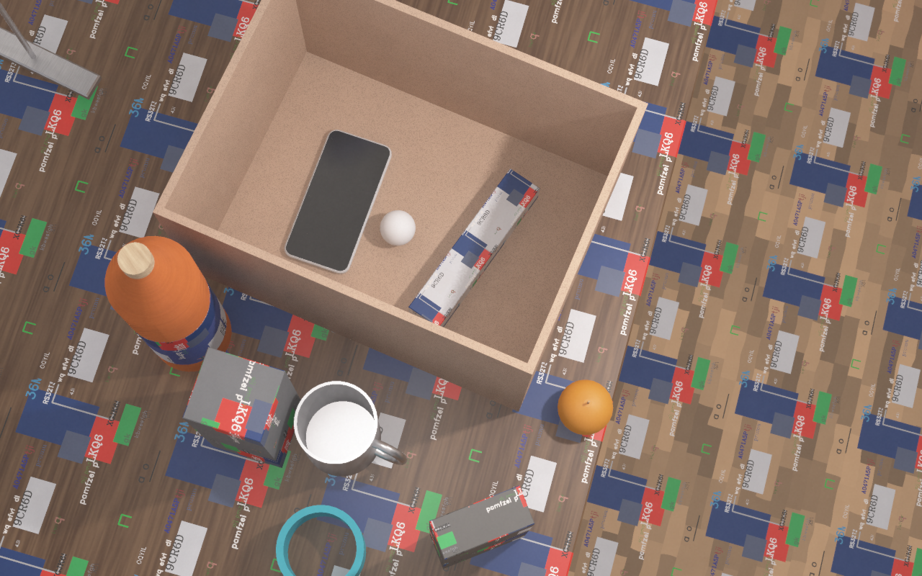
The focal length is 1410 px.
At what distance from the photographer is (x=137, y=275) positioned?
126.8 centimetres

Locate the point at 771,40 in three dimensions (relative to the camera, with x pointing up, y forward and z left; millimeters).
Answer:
(429, 2453, -538)

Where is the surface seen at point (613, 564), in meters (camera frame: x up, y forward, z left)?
(-0.435, 2.228, -0.240)

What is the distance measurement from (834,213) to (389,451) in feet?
3.943

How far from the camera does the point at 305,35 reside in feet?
5.263

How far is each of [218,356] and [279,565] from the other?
0.816 ft

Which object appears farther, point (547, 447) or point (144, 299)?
point (547, 447)

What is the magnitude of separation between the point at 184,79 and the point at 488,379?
52.2 cm

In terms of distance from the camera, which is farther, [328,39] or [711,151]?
[711,151]

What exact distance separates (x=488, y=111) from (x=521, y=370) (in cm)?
37.1

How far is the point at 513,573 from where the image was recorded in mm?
1511

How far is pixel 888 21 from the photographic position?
2466mm

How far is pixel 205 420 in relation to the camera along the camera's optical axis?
1.343 metres

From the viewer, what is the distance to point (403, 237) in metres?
1.565

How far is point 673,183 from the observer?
7.826 ft

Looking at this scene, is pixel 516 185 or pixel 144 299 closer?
pixel 144 299

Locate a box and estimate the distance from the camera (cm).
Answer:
(243, 407), 134.7 cm

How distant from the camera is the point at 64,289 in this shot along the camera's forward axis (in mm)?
1578
